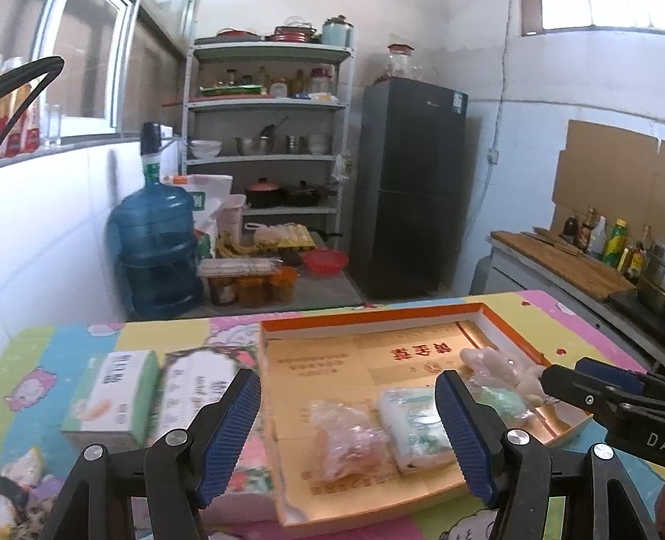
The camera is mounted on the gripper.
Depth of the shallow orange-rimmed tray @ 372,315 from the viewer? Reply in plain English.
It's about 36.9 centimetres away.
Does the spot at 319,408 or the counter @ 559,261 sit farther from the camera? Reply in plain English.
That would be the counter @ 559,261.
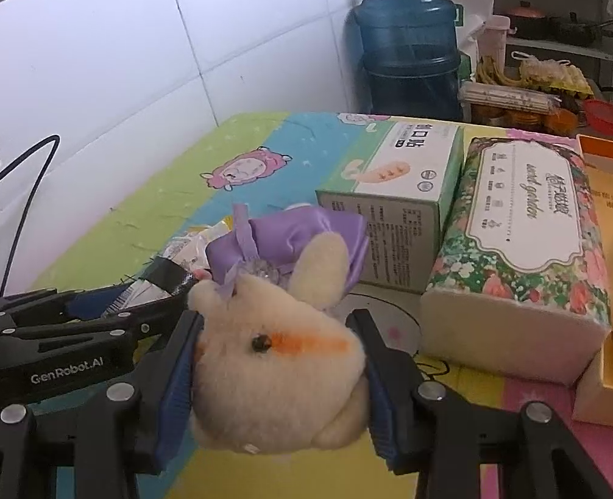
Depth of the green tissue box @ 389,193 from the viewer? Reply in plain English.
It's about 17.5 centimetres away.
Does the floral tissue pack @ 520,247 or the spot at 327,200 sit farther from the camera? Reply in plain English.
That would be the spot at 327,200.
